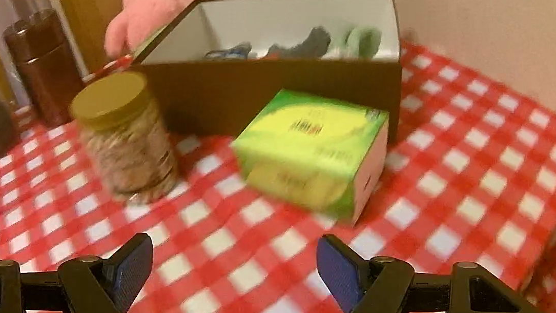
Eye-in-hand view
<question>Suppose someone pokes the gold-lidded jar so it slides right in the picture; does it go away from the centre or toward the centre of the frame?</question>
<answer>Toward the centre.</answer>
<question>If the photo were flipped vertically, which side would the pink star-shaped plush toy be on, right or left?</question>
<answer>Left.</answer>
<question>Which way should the camera pan to push the pink star-shaped plush toy out of the frame as quickly as possible: right or left?</question>
<answer>Right.</answer>
